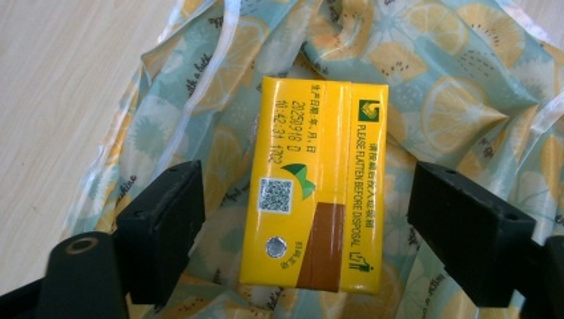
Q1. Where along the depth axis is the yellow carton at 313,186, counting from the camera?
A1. Roughly 8 cm.

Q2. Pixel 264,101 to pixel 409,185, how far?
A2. Roughly 13 cm.

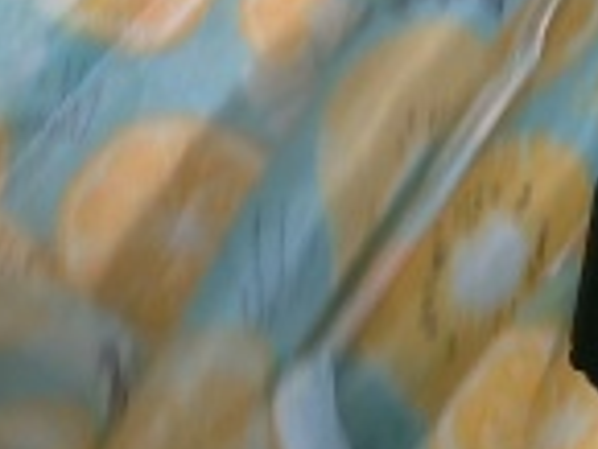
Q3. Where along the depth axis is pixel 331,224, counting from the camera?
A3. Roughly 13 cm.

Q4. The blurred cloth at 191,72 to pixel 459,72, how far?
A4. Roughly 7 cm.

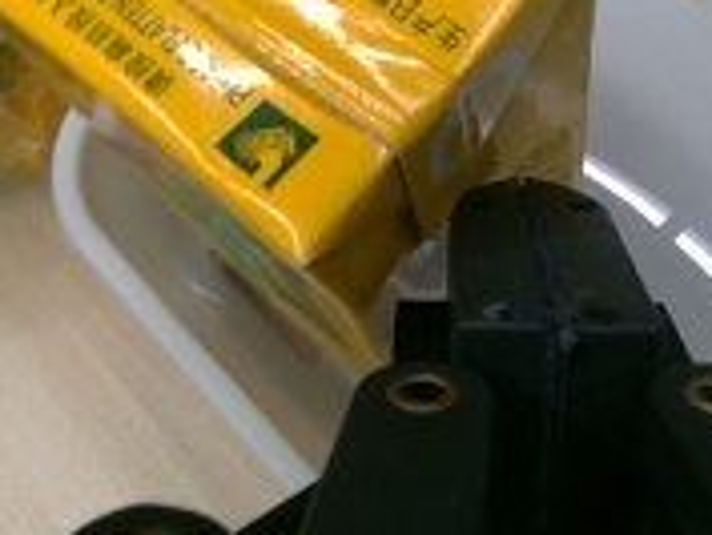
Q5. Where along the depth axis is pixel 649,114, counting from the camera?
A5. Roughly 19 cm.

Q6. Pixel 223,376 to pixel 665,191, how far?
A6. Roughly 10 cm.

